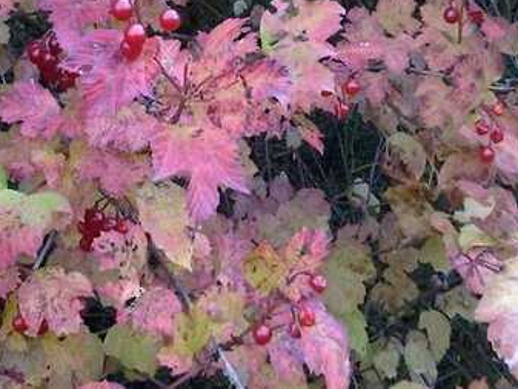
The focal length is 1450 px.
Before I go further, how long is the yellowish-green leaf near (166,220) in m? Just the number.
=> 0.044
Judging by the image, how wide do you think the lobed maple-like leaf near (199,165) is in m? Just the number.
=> 0.045
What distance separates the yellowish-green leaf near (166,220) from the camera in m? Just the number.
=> 0.679
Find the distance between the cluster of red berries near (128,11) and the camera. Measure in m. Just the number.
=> 0.671
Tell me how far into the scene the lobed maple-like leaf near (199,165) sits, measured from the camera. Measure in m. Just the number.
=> 0.625
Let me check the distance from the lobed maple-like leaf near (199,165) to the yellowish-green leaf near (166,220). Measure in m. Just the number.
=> 0.064
